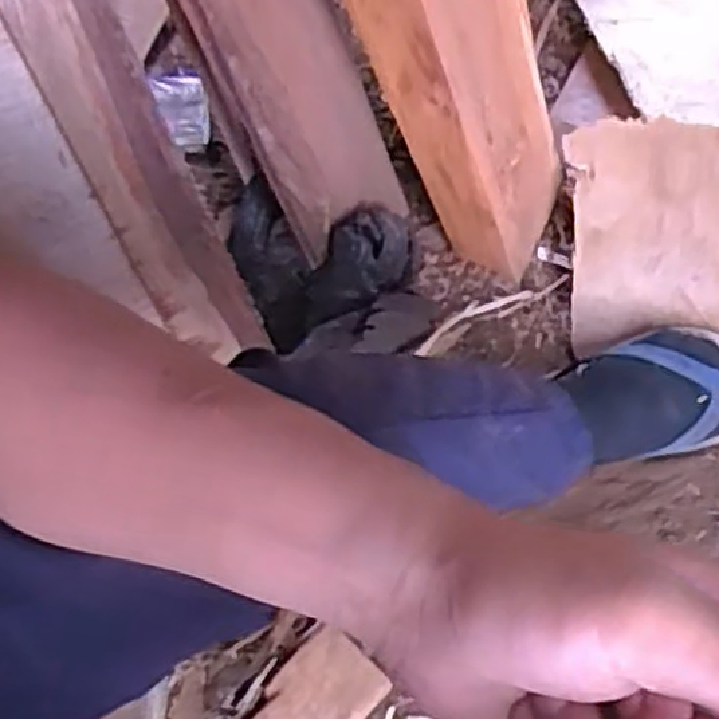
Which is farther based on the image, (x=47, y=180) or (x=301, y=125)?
(x=301, y=125)

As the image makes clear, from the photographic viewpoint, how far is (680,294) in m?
0.794

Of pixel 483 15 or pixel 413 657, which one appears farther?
pixel 483 15

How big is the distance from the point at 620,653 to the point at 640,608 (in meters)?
0.011

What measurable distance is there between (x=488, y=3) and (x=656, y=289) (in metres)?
0.279

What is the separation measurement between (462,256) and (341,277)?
13.9 cm

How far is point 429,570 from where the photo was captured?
23.6cm

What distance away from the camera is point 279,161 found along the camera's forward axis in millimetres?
719

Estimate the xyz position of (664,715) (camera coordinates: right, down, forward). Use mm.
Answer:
(72, 84, 213)

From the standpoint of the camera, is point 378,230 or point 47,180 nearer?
point 47,180

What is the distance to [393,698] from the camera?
2.264 ft

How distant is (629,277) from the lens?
80.9cm

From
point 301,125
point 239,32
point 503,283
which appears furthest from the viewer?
point 503,283

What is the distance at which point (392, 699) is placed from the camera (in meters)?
0.690

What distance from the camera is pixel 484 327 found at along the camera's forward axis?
2.760 feet

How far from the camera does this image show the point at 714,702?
0.205 meters

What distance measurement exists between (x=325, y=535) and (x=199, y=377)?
0.234 ft

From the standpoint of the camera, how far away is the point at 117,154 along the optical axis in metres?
0.578

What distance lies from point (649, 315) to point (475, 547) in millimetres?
616

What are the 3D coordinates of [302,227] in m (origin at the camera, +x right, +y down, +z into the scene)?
(-0.044, -0.105, 0.770)

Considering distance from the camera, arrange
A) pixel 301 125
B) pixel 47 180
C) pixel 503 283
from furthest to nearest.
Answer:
1. pixel 503 283
2. pixel 301 125
3. pixel 47 180

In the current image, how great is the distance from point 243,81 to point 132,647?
1.385 feet

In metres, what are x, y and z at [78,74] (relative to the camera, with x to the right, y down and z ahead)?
(-0.154, -0.158, 0.550)
